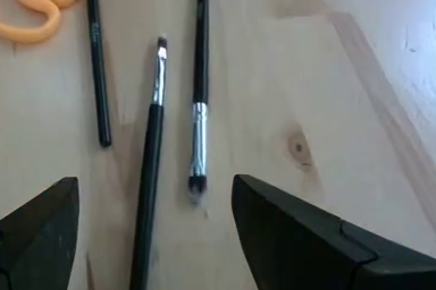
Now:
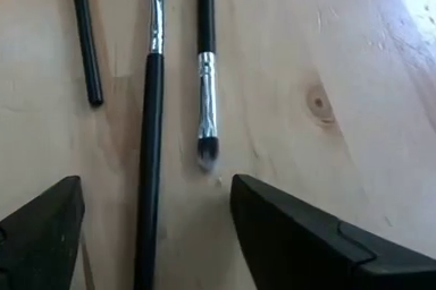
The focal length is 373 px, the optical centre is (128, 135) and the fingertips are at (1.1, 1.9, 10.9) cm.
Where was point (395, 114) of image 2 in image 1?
[369, 159]
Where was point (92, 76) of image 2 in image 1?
[103, 122]
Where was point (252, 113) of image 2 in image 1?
[238, 156]
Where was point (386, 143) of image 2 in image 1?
[359, 183]
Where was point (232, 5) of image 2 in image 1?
[225, 62]
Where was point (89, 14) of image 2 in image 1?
[103, 71]
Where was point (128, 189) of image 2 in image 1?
[129, 218]
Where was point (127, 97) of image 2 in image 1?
[132, 141]
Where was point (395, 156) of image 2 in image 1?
[367, 195]
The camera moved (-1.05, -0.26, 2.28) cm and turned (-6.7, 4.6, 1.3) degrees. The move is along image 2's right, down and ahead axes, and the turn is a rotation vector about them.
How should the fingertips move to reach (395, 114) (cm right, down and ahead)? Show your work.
Match in image 1: (369, 159)
Lens distortion: small
With the camera's turn undone = (369, 159) rotated by (6.7, -4.6, -1.3) degrees = (329, 110)
Disparity in x = 329 − 395 = -66 px
Pixels from centre = 329 − 128 = 201 px
Depth = (focal length × move right − pixels from centre × move ahead) / disparity = (373 × (-1.05) − 201 × 2.28) / (-66) = (-391.65 − 458.28) / (-66) = -849.93 / (-66) = 12.9 cm
Right of the camera ≈ 9.4 cm
Down from the camera ≈ -0.7 cm
From the fingertips = (right, down, depth) − fingertips = (9.4, -0.7, 12.9) − (1.1, 1.9, 10.9) = (8.3, -2.6, 2.0) cm
Between the fingers? no
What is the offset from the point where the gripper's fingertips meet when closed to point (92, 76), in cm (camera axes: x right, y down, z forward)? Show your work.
Match in image 1: (103, 122)
Lens distortion: small
With the camera's turn undone = (103, 122) rotated by (6.7, -4.6, -1.3) degrees = (71, 79)
Disparity in x = 71 − 92 = -21 px
Pixels from centre = 71 − 128 = -57 px
Depth = (focal length × move right − pixels from centre × move ahead) / disparity = (373 × (-1.05) − (-57) × 2.28) / (-21) = (-391.65 − (-129.96)) / (-21) = -261.69 / (-21) = 12.5 cm
Right of the camera = (x − centre x) × depth / focal length = (92 − 128) × 12.5 / 373 = -1.2 cm
Down from the camera = (y − centre y) × depth / focal length = (76 − 135) × 12.5 / 373 = -2.0 cm
From the fingertips = (right, down, depth) − fingertips = (-1.2, -2.0, 12.5) − (1.1, 1.9, 10.9) = (-2.3, -3.9, 1.6) cm
Between the fingers? no
